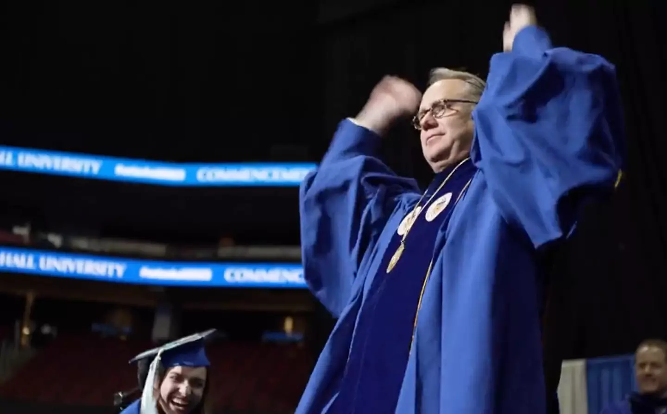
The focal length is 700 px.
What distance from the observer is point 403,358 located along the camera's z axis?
1.14 metres

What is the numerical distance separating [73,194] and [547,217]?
400 inches

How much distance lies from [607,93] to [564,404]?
2703 mm

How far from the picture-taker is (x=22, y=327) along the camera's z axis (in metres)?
10.1

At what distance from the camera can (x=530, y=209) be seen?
1009 millimetres

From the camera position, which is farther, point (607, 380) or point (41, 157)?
point (41, 157)

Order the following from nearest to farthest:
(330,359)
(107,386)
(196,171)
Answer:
(330,359) → (107,386) → (196,171)

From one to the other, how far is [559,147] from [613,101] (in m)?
0.14

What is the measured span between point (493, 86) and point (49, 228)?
10.4 meters

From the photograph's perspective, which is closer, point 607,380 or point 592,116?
point 592,116

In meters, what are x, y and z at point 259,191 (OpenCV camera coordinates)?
(-1.08, -0.22, 10.33)

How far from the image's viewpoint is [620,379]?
3150mm

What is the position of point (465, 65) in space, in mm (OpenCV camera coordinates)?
(765, -820, 4086)

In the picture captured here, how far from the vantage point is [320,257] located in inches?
60.6

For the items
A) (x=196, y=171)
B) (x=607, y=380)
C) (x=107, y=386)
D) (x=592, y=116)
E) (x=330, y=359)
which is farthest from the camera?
(x=196, y=171)

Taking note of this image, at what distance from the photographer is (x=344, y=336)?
1296 millimetres

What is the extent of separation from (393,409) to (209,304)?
9607 mm

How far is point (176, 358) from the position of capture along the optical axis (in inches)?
93.3

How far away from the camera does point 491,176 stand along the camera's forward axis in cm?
106

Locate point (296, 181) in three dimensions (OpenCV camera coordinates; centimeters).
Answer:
(-52, -36, 977)

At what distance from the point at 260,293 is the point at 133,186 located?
244 cm

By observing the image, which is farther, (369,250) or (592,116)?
(369,250)

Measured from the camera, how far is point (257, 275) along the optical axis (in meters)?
10.1
